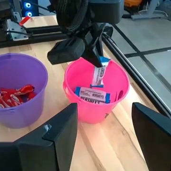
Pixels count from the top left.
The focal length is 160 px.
What's the distance from the claw tips to the blue-and-white candy bar at (99,74)?
Answer: 0.268 metres
